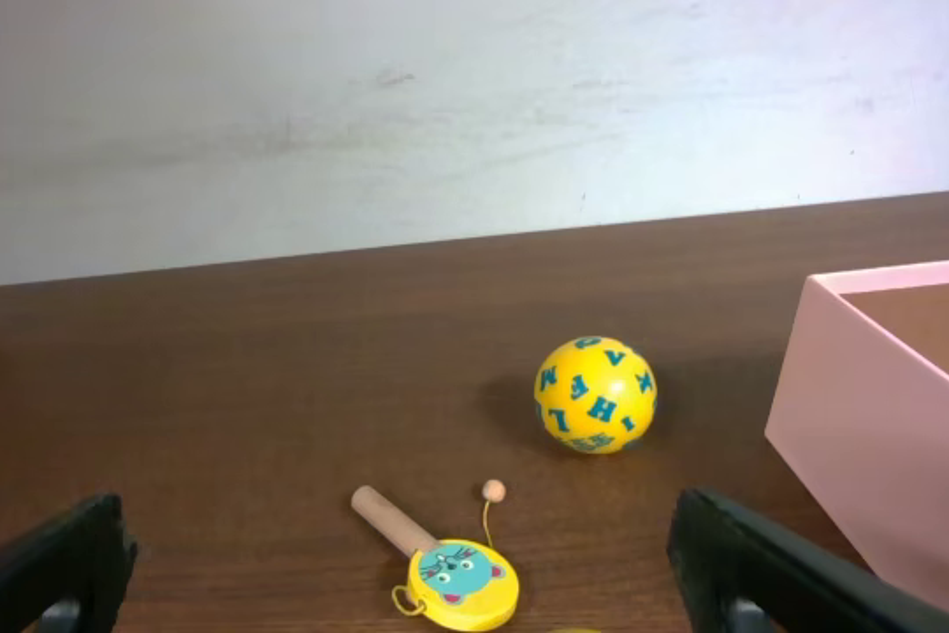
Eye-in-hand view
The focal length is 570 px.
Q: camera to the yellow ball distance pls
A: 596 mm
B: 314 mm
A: B
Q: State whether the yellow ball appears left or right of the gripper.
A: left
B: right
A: B
